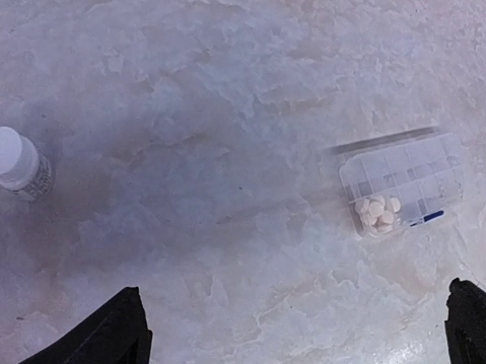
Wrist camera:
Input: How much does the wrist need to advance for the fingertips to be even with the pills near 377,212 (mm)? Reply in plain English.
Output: Measured along the approach axis, the fingertips are short of the pills near 377,212 by 159 millimetres.
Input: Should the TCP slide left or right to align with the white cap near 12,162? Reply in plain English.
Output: With the gripper as reference, the white cap near 12,162 sits to the left.
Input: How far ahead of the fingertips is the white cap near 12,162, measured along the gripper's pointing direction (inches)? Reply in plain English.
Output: Moving straight along its axis, the tool tip reaches the level of the white cap near 12,162 after 2.7 inches.
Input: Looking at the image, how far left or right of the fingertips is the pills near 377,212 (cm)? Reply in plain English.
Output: The arm's lateral step to align the jaws with the pills near 377,212 is 6.8 centimetres right.
